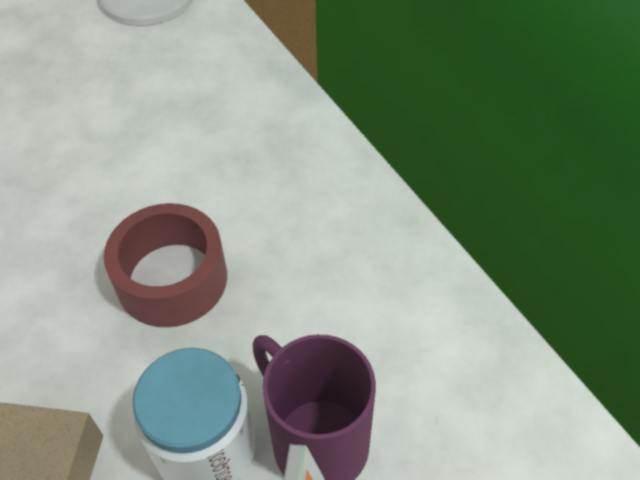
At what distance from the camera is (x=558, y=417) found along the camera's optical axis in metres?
0.593

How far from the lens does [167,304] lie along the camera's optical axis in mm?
616

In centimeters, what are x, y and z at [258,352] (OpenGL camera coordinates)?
(-4.6, -8.4, -55.7)

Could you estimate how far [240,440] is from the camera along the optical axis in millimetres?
520

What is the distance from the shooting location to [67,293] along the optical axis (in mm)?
668

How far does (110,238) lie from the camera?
25.32 inches

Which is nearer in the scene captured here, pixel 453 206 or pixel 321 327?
pixel 321 327

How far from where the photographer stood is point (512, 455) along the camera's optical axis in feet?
1.887

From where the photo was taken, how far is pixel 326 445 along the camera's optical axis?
48.2cm

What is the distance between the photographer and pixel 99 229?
0.709 metres

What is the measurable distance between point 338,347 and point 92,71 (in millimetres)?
496

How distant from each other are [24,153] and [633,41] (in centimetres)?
61.0

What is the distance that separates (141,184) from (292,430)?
0.358 m

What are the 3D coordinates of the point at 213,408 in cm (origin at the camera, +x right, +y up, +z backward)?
(-7.1, -11.2, -49.6)

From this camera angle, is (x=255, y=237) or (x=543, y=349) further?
(x=255, y=237)

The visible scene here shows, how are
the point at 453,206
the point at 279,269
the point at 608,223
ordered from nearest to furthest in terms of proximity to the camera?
the point at 279,269, the point at 608,223, the point at 453,206

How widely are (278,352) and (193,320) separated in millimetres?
162
